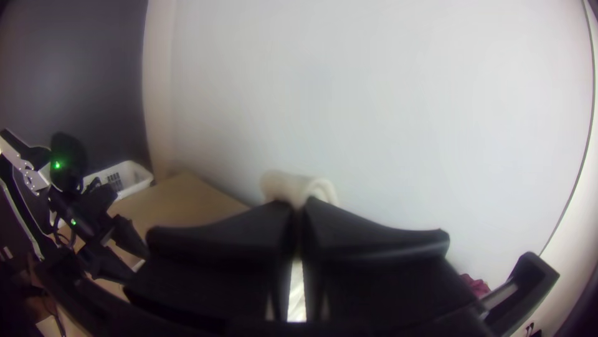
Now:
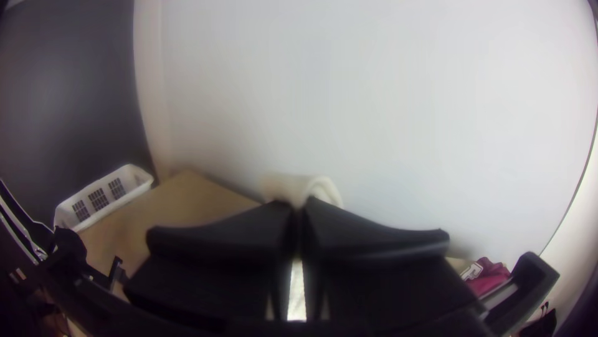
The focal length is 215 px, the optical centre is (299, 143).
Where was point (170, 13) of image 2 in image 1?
[182, 18]
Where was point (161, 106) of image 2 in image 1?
[165, 107]
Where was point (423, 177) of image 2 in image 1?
[409, 194]
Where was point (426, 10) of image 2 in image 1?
[423, 39]
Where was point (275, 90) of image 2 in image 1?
[276, 104]
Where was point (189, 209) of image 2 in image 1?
[186, 208]
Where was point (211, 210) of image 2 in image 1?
[207, 211]
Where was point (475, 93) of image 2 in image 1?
[463, 118]
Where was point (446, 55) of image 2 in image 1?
[438, 82]
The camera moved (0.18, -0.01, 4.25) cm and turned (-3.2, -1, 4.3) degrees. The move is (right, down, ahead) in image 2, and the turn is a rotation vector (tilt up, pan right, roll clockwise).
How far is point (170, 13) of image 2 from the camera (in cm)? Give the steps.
In image 1: (182, 18)
Lens distortion: too large to triangulate
Estimated depth: about 76.0 cm
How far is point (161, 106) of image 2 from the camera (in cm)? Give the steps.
In image 1: (165, 107)
Lens distortion: too large to triangulate
Estimated depth: about 103.9 cm
